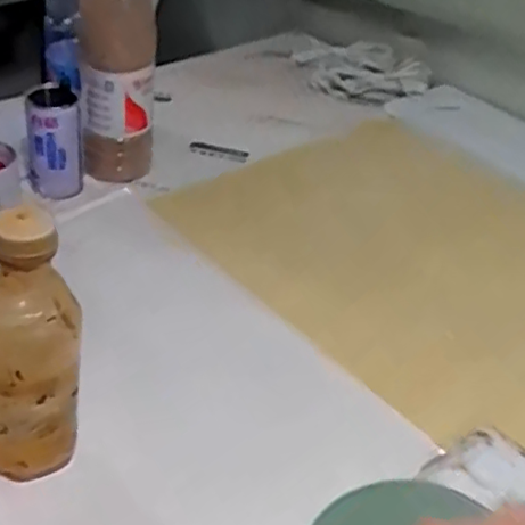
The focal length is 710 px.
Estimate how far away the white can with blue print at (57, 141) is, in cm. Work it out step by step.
Edges: (50, 82), (56, 200)
Physical size ~ 14.0 cm
Size in pixels = sqrt((56 - 50)**2 + (200 - 82)**2) = 118 px
Depth = focal length * physical size / size in pixels = 710 * 14.0 / 118 = 84.2 cm
